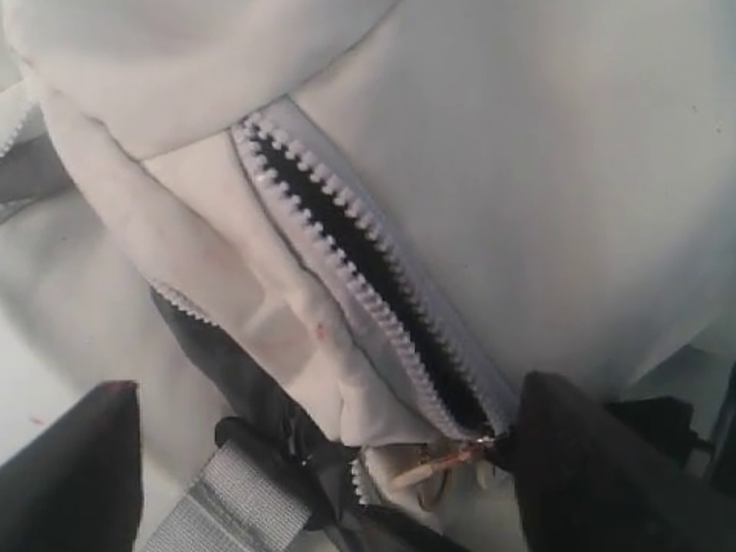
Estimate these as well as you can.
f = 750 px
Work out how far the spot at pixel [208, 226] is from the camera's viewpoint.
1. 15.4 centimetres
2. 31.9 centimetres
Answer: 1. 15.4 centimetres
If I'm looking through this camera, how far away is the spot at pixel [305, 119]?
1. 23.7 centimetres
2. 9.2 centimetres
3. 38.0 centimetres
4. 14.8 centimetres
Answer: 4. 14.8 centimetres
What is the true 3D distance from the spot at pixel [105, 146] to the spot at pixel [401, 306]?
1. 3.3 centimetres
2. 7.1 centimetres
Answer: 2. 7.1 centimetres
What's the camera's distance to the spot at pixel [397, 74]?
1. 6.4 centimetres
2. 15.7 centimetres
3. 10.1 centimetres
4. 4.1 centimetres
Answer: 2. 15.7 centimetres
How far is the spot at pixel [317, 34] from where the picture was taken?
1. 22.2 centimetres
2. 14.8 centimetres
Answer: 2. 14.8 centimetres
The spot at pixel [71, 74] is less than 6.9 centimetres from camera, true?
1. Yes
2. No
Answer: 2. No
